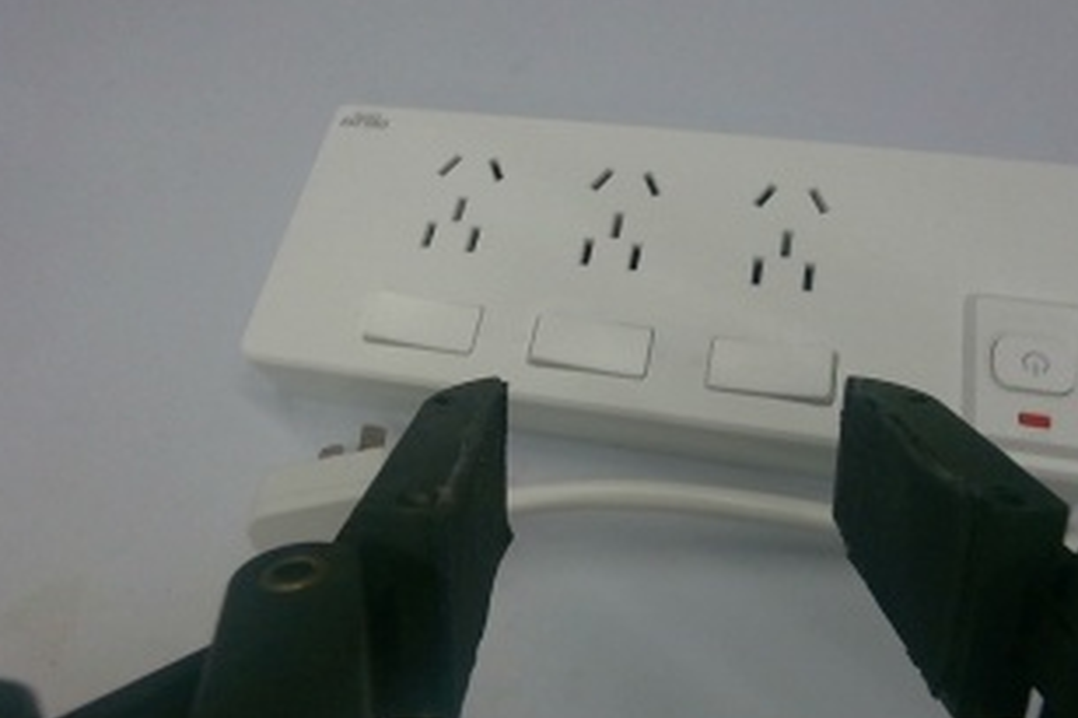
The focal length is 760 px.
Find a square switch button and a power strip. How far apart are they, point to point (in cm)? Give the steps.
Square switch button: at (1034, 359), depth ~ 17.1 cm
Power strip: at (687, 302), depth ~ 18.9 cm
Offset in the image plane ~ 7.8 cm
Depth offset = 18.9 - 17.1 = 1.8 cm
Straight-line distance = sqrt(offset in the image plane**2 + depth offset**2) = sqrt(7.8**2 + 1.8**2) = 8.0 cm
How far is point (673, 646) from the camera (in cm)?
18.1
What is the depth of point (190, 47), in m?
0.282
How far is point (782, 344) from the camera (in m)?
0.181
